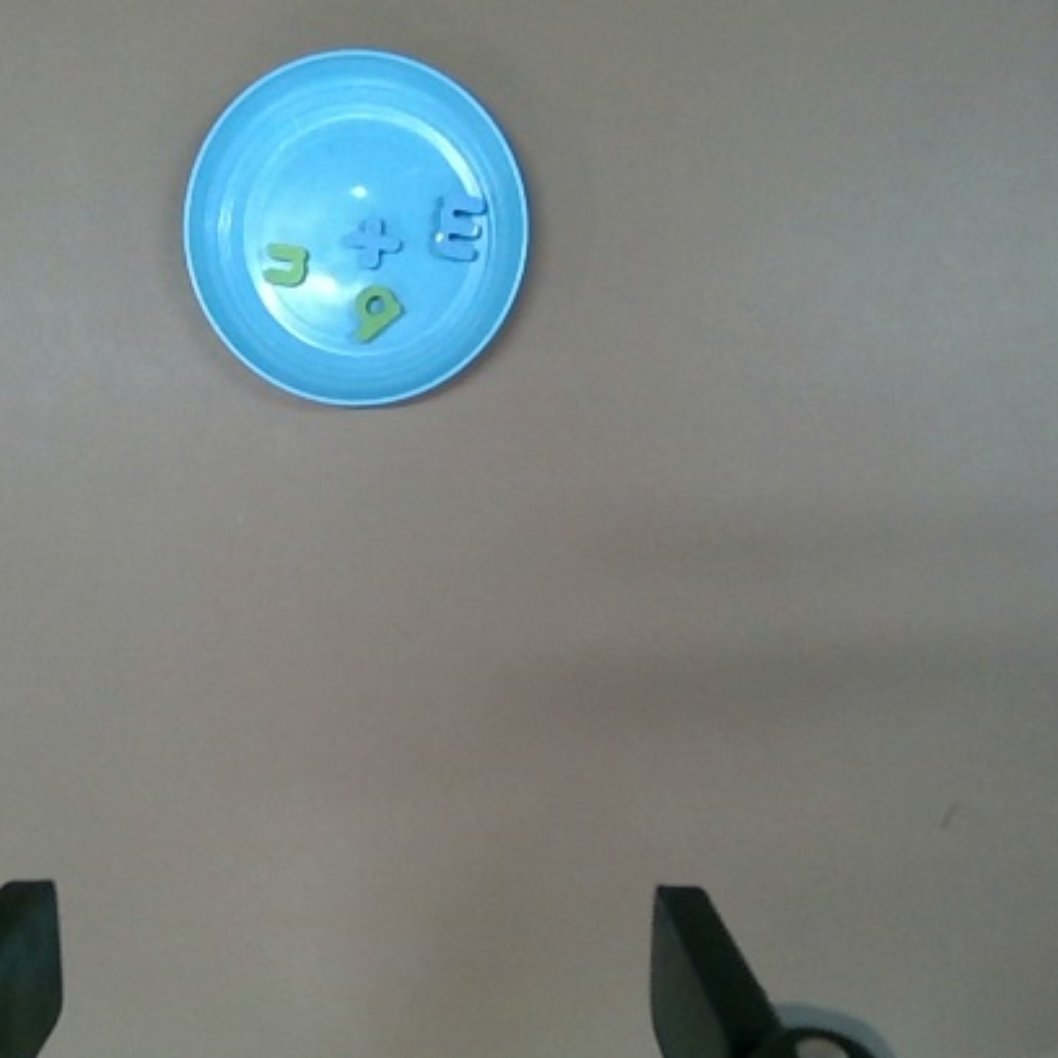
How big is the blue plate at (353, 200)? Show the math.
Actual size ≈ 19.8 cm
Opposite edges: (356, 50), (356, 403)
Size in pixels = 403 - 50 = 353 px
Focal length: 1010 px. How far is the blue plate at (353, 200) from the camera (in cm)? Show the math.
Distance from the camera = focal length * actual size / size in pixels = 1010 * 19.8 / 353 = 56.7 cm
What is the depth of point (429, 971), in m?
0.674
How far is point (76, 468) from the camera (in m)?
0.625
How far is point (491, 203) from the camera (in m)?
0.588
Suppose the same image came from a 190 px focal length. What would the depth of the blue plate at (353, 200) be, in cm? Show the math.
Distance from the camera = focal length * actual size / size in pixels = 190 * 19.8 / 353 = 10.7 cm
